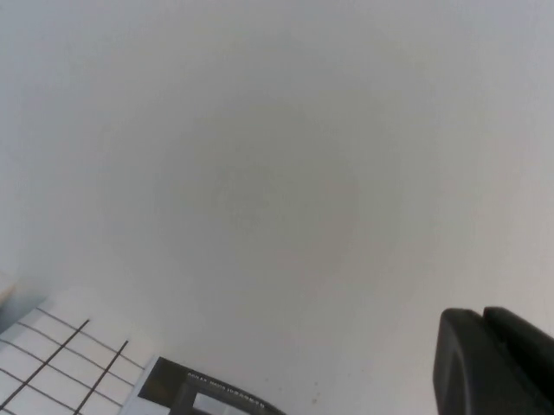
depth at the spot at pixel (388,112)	51.7 cm
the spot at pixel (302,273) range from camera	57.5 cm
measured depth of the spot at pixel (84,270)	58.5 cm
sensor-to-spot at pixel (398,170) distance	53.6 cm
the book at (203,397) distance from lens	55.7 cm
